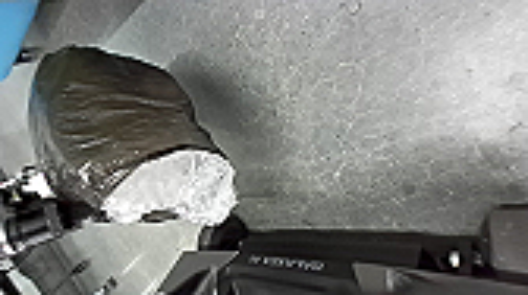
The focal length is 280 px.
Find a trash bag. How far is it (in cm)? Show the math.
Pixel: (114, 123)
Opposite edges: (33, 134), (205, 134)
Span in the image = 205 - 33 = 172 px
Actual span ≈ 24.3 cm
Distance from the camera = focal length * actual span / span in the image = 280 * 24.3 / 172 = 39.6 cm
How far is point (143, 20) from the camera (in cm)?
64.9
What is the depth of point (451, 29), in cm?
35.9
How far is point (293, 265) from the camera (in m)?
0.438
